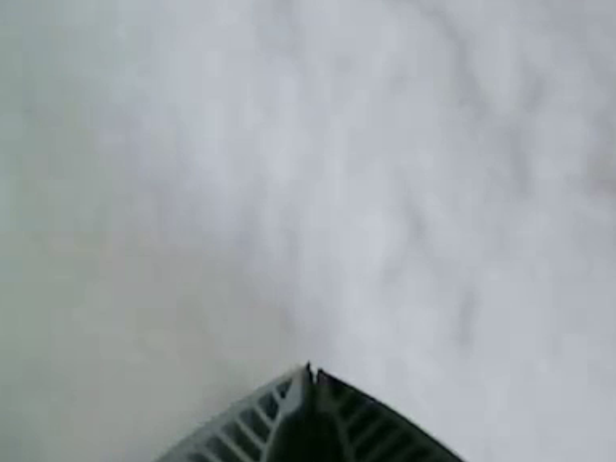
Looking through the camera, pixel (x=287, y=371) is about 13.0 centimetres away.
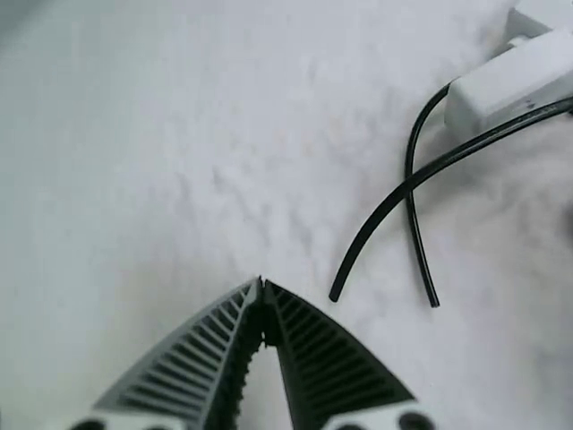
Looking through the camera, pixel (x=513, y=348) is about 13.7 centimetres away.
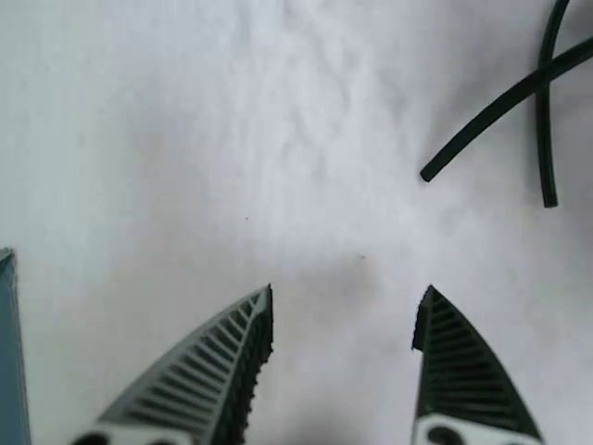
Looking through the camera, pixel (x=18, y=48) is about 18.3 centimetres away.
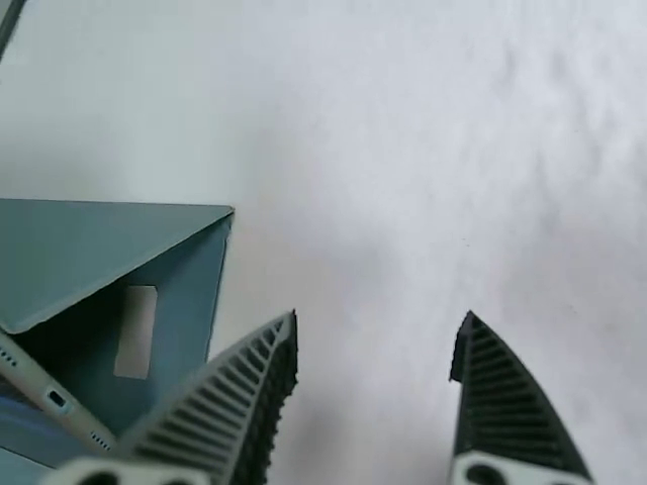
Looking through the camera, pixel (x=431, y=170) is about 19.3 centimetres away.
